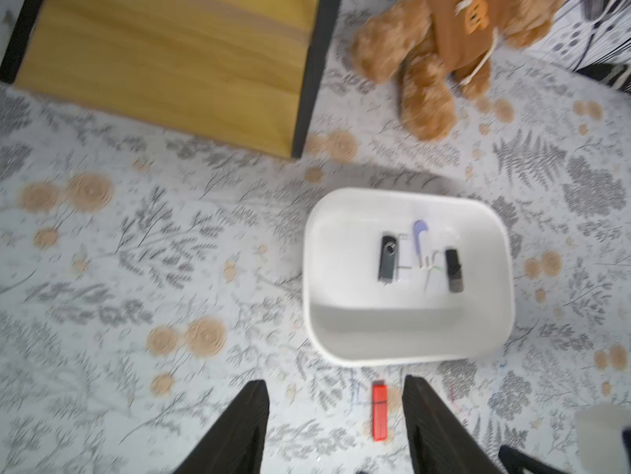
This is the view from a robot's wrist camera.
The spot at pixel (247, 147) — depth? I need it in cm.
Roughly 31.7cm
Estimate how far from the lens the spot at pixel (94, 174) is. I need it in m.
Roughly 0.287m
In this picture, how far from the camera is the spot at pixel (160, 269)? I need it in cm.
Roughly 28.9cm
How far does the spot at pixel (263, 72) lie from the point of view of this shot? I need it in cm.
Roughly 33.0cm
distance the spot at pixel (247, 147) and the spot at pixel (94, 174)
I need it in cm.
Roughly 15.7cm
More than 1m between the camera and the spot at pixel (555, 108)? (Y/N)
N
